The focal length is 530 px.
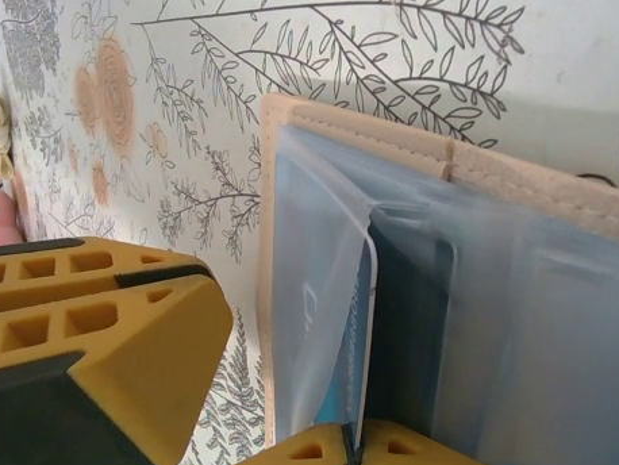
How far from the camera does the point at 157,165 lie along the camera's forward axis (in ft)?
0.65

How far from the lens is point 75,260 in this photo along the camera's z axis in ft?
0.46

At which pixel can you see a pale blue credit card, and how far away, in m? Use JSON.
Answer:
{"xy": [364, 326], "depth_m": 0.089}

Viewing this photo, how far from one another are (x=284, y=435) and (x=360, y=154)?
83mm

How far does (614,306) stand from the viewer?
6.1 cm

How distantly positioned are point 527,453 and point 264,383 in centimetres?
9.6

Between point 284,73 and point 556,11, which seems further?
point 284,73

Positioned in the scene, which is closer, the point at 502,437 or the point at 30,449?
the point at 502,437

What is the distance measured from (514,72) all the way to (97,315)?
94mm

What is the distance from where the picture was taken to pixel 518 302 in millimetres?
72

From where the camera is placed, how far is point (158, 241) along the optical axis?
0.21 meters

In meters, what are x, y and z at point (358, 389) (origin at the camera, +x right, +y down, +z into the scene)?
(0.009, 0.027, 0.090)

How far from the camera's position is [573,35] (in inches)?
2.67

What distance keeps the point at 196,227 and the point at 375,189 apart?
9.8 cm

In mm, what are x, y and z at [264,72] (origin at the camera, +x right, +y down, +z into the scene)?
(-11, -38, 130)

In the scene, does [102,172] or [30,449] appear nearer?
[30,449]

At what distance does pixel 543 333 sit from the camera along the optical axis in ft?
0.23

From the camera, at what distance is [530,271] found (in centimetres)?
7.0
